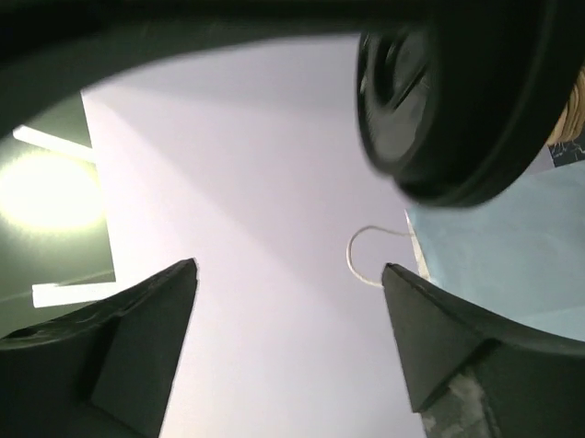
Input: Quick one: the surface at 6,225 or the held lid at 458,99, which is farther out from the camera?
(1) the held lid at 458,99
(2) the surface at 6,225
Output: (2) the surface at 6,225
